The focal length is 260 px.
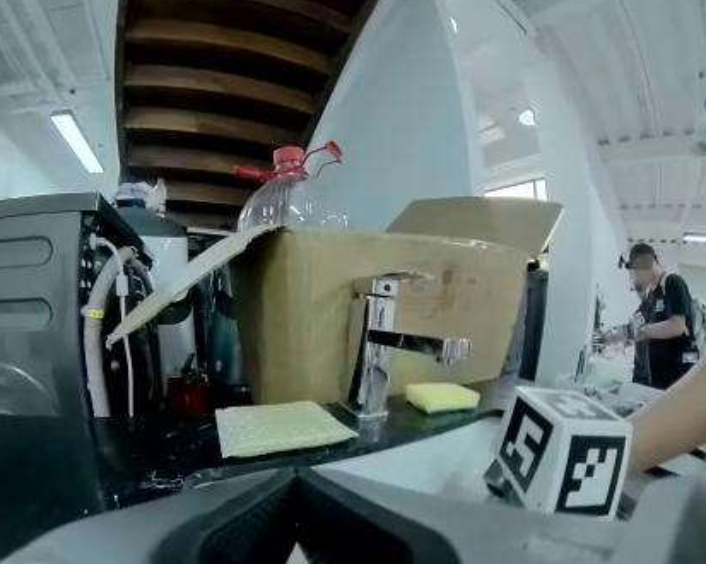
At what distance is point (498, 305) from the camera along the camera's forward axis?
512 millimetres

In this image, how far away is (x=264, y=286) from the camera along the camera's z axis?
1.147ft

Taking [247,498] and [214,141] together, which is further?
[214,141]

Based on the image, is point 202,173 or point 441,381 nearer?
point 441,381

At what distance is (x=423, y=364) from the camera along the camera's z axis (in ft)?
1.382

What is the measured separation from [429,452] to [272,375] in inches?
9.75

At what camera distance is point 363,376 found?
29.5 cm

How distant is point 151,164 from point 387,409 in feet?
6.579

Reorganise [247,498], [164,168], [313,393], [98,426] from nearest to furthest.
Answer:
[247,498] → [98,426] → [313,393] → [164,168]

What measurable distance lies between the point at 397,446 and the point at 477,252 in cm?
34.2

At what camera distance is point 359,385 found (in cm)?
29.8

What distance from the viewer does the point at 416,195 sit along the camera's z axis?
43.24 inches

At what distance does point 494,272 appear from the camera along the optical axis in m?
0.485

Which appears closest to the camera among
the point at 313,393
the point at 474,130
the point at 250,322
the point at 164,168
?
the point at 313,393

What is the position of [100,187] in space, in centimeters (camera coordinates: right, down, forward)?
(-290.7, -135.1, 218.2)

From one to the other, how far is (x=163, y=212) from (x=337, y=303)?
1205mm

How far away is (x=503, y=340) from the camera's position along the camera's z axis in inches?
21.82

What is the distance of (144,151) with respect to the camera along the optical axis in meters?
1.355

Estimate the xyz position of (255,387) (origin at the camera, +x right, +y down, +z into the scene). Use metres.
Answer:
(-0.185, 0.204, 0.447)

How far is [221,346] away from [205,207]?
1.291 m

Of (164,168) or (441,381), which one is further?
(164,168)

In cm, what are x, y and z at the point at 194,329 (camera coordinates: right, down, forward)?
(-74.5, 20.4, 104.9)

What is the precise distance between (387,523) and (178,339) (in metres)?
1.181
